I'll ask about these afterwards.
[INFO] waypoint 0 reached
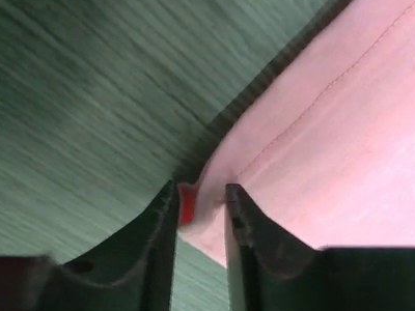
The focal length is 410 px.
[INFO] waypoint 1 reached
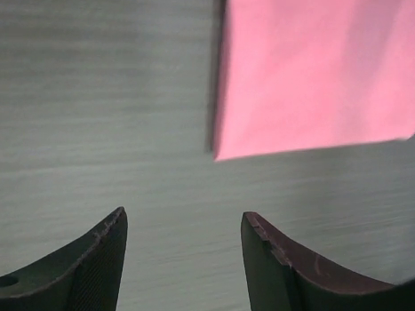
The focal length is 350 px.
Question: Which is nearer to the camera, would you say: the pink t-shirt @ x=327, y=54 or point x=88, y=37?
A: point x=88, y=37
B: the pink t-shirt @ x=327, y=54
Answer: A

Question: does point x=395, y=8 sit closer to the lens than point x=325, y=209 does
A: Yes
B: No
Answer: A

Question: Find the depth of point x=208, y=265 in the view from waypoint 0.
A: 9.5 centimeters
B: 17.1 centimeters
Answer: B

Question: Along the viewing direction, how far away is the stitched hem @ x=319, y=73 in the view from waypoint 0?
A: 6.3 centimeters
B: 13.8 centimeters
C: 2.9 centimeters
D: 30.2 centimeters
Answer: B

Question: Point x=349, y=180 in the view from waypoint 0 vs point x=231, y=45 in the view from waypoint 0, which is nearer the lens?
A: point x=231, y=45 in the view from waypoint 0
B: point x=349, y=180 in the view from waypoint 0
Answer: A

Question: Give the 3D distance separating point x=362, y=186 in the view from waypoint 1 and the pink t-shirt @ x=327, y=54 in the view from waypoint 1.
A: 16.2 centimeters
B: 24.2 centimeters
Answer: A

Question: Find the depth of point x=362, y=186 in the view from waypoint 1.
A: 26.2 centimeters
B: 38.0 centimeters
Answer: B

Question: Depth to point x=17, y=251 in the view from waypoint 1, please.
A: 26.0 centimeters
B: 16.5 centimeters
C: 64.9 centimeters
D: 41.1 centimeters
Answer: A

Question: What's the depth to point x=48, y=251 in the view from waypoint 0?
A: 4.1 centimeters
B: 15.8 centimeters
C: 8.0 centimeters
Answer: B

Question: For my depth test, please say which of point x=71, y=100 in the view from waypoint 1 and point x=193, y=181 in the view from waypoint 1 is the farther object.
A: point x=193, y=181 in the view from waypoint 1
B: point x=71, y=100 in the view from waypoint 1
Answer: A

